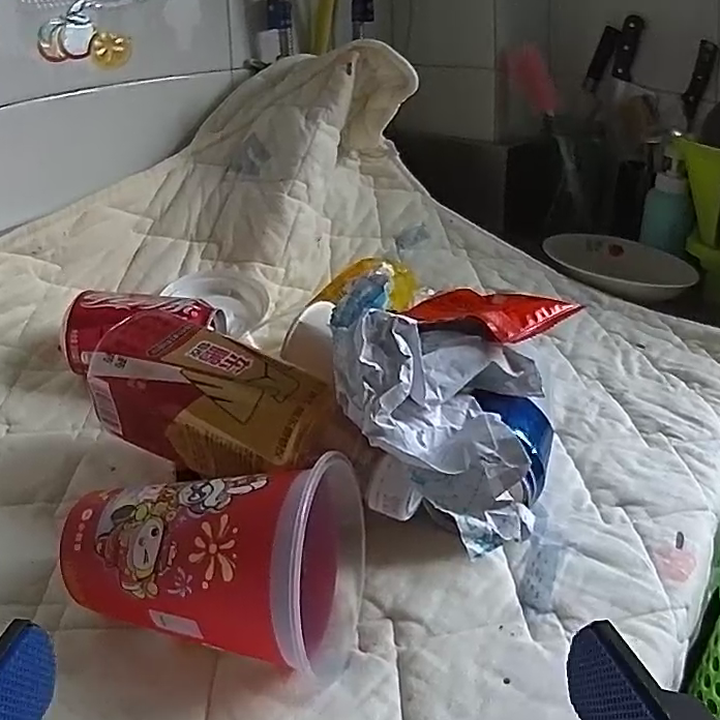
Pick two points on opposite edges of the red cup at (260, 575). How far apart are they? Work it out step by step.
True size ~ 12.7 cm
Opposite edges: (84, 605), (363, 558)
Size in pixels = sqrt((363 - 84)**2 + (605 - 558)**2) = 283 px
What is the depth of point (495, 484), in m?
0.252
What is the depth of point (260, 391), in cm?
28.7
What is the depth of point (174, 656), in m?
0.264
